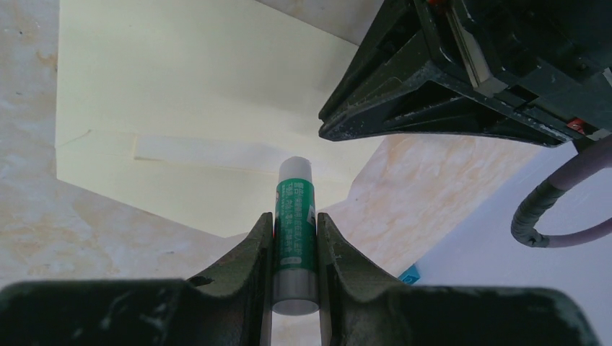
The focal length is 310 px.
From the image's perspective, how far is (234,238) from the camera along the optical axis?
28.6 centimetres

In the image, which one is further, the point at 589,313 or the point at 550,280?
the point at 550,280

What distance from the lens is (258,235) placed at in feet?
0.358

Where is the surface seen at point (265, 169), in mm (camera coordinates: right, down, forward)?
(-31, -5, 238)

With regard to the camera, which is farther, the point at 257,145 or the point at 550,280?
the point at 550,280

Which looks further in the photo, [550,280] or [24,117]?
[550,280]

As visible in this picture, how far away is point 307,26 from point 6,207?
0.206m

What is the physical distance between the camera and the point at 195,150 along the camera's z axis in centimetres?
20.3

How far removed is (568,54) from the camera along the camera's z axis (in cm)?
10.9

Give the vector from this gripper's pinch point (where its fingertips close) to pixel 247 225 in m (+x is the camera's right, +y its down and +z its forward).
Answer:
(-0.048, 0.024, 0.131)

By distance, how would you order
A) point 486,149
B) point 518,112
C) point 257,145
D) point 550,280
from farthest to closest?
point 550,280 → point 486,149 → point 257,145 → point 518,112

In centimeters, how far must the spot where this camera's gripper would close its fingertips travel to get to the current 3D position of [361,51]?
9.0

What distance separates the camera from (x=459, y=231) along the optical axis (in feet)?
1.631

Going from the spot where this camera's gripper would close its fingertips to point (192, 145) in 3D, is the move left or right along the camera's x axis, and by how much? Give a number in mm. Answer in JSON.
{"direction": "left", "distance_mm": 69}

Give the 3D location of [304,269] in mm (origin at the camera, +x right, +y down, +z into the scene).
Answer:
(-1, 36, 118)

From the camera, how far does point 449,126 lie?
16.1 cm

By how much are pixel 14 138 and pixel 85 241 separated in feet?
0.308

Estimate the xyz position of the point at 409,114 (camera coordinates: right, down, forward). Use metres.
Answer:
(0.051, -0.029, 0.152)

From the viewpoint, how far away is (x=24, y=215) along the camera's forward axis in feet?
0.624

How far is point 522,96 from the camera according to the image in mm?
123

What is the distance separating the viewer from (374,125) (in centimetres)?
16.9

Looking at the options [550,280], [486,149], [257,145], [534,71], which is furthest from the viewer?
[550,280]

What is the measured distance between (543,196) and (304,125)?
145 millimetres

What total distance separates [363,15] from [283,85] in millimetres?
62

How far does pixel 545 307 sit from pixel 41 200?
0.241 meters

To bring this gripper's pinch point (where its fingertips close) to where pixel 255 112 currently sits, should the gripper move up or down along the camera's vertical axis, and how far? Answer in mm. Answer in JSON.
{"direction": "up", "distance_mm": 61}

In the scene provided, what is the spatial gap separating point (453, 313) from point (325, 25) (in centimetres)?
17.8
